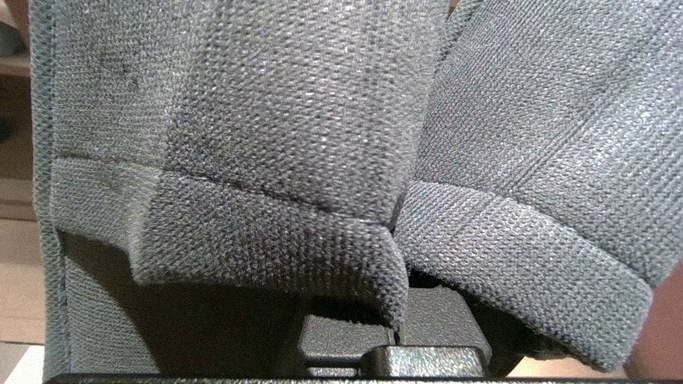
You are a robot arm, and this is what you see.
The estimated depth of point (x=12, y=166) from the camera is 919 mm.
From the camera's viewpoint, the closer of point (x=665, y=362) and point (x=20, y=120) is point (x=665, y=362).
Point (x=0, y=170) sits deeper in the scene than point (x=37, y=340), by 220 mm.
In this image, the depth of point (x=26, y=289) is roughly 758 mm.
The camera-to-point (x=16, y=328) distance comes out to 697 mm.
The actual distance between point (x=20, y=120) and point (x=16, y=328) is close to 700 mm.
